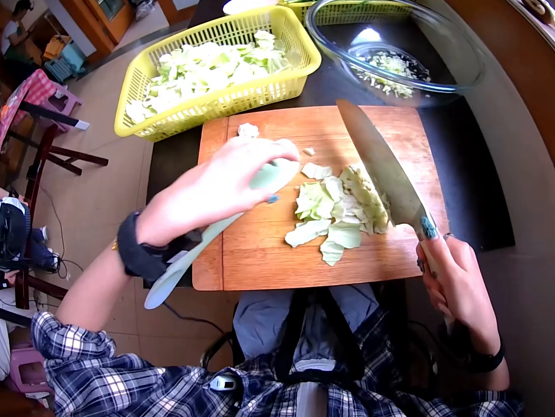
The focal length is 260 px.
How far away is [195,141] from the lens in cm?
42.6

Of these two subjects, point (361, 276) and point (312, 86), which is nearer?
point (361, 276)

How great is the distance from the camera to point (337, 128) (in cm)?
36.0

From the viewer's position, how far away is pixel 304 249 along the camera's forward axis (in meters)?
0.305

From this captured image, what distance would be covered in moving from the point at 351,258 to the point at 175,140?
1.155 feet

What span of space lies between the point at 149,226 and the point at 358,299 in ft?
1.612

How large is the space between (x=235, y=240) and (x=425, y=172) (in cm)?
27.8

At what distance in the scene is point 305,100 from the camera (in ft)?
1.381

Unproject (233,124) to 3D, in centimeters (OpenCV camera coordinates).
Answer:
(-6.9, -13.1, 38.0)

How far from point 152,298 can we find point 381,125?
15.90 inches

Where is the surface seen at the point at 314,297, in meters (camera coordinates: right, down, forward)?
(0.084, 0.206, 0.562)

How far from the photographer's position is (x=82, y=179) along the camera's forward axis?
4.601ft

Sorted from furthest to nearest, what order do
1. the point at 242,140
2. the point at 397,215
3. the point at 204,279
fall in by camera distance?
1. the point at 204,279
2. the point at 397,215
3. the point at 242,140

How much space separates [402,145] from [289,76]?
0.192 metres

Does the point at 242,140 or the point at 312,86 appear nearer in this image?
the point at 242,140

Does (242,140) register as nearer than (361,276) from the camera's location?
Yes

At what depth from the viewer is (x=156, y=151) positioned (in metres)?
0.410

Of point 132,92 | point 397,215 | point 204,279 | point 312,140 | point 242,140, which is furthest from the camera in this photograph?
point 132,92

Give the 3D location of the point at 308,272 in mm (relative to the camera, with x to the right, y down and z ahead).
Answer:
(36, 76, 295)

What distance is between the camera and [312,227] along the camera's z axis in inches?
11.84

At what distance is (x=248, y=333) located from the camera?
0.541m

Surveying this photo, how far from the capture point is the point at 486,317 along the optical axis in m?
0.166

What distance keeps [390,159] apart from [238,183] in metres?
0.160
